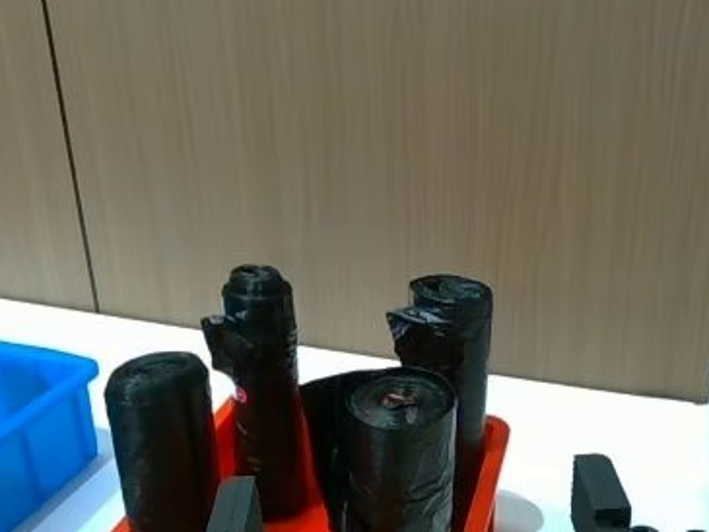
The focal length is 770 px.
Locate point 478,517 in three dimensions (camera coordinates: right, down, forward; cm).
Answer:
(6.3, 12.7, 38.6)

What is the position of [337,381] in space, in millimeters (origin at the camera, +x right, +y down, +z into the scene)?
(-7, 50, 333)

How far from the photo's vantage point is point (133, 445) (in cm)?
33.3

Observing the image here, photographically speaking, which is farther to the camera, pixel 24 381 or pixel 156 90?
pixel 156 90

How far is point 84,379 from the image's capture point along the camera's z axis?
0.528 metres

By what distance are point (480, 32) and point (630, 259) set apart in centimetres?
20.5

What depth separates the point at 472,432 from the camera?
0.421 meters

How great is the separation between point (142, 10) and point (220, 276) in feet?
0.791

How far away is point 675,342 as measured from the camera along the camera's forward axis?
58.5 cm

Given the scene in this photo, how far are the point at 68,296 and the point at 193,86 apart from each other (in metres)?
0.275

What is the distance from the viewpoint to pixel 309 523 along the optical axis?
0.484 m

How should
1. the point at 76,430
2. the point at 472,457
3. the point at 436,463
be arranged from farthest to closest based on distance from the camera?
the point at 76,430
the point at 472,457
the point at 436,463

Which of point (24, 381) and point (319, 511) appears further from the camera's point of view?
point (24, 381)

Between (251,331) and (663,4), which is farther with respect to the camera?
(663,4)

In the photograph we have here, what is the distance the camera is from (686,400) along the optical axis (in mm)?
600

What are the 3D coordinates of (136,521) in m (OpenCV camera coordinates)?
(-0.098, 0.115, 0.351)

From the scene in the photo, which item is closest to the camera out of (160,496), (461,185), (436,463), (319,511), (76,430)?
(436,463)

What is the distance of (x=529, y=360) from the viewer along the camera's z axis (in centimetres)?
63.7

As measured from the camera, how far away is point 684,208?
54.4 cm

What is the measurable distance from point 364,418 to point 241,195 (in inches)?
15.91

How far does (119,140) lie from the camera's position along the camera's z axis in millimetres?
700

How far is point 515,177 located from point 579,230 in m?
0.064

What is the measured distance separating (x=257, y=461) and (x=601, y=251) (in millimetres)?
300
